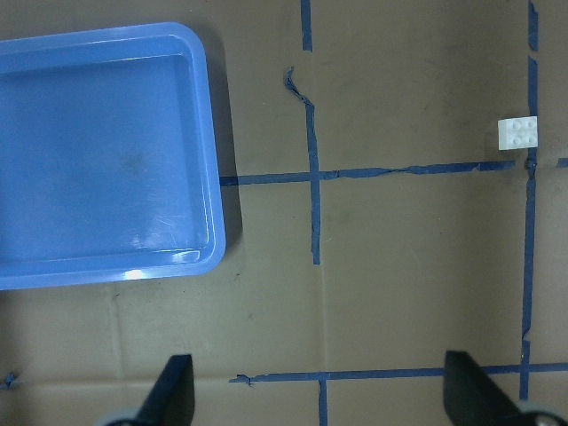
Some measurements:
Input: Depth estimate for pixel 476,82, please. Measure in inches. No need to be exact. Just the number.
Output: 17
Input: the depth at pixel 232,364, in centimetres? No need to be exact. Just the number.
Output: 50
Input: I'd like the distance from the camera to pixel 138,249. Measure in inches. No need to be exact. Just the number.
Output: 19
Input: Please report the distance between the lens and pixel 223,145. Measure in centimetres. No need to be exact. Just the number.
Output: 46
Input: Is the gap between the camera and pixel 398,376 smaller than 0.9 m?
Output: yep
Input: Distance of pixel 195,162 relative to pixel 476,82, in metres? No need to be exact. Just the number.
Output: 0.32
